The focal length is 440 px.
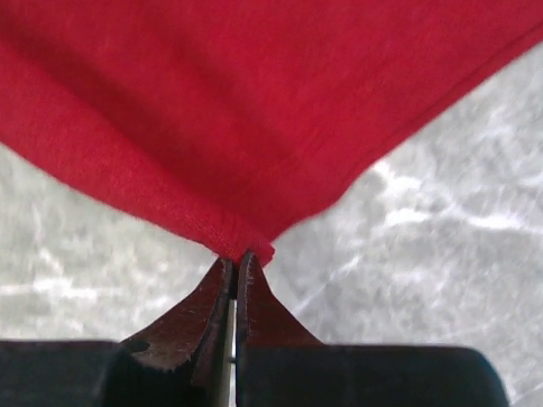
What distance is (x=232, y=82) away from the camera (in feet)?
0.56

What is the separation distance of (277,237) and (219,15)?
0.307 feet

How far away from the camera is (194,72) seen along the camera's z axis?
0.553 feet

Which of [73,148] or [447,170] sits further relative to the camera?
[447,170]

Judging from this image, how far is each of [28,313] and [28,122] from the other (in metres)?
0.09

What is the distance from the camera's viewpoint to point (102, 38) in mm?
162

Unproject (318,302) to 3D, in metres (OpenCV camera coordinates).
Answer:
(0.022, 0.047, 0.210)

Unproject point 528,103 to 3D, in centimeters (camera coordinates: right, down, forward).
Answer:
(10.7, -4.1, 18.7)

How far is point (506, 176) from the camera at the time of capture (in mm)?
197

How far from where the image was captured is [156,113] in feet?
0.57

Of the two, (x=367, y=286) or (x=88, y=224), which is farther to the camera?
(x=367, y=286)

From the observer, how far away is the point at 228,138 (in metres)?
0.18

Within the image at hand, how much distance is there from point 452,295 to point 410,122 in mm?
90

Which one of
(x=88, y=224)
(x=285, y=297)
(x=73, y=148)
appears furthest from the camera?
(x=285, y=297)

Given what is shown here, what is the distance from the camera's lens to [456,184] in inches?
7.73

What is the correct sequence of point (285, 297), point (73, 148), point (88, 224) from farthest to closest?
point (285, 297), point (88, 224), point (73, 148)

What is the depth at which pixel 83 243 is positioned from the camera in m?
0.19

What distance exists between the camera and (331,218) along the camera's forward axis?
19.6 cm

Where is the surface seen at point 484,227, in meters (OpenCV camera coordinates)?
(0.097, 0.011, 0.205)

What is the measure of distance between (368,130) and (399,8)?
0.05 m

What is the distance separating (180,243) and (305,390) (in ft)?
0.55

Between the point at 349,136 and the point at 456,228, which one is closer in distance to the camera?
the point at 349,136
